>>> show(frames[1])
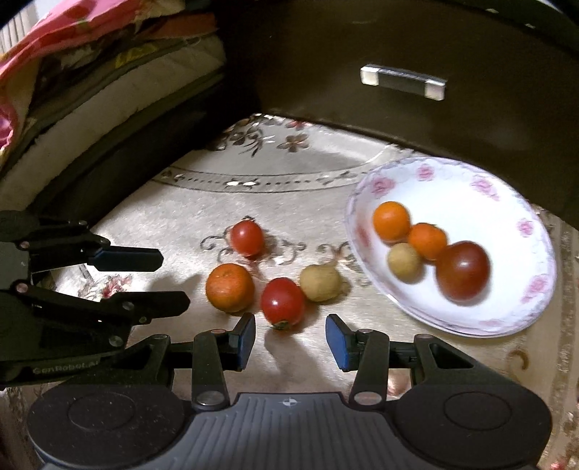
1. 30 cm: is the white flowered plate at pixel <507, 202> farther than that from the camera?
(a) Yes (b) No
b
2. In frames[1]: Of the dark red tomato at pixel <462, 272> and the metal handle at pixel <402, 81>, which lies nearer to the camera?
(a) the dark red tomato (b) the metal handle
a
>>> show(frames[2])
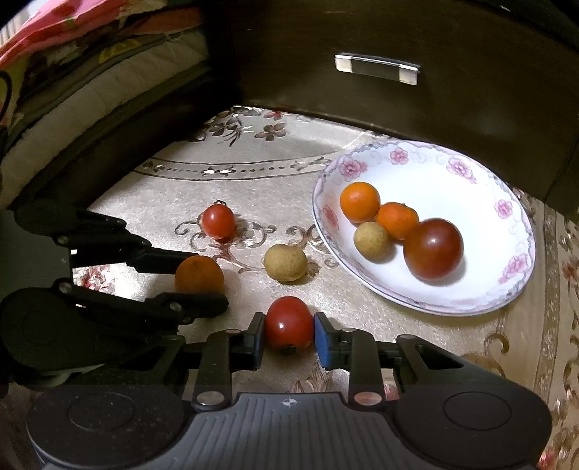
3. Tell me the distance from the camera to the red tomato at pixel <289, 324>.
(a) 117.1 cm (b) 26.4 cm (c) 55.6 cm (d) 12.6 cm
d
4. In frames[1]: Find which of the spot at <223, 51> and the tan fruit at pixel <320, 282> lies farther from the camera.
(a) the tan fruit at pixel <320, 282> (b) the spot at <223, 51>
b
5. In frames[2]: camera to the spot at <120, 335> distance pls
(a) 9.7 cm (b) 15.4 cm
a
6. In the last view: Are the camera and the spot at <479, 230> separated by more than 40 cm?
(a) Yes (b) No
b
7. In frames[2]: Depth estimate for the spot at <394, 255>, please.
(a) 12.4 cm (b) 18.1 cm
b
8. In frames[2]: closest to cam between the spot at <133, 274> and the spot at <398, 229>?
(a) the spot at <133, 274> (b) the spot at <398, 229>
b
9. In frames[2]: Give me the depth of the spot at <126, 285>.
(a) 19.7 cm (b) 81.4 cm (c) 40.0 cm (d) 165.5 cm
a
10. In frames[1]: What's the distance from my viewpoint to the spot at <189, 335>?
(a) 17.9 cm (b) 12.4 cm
a
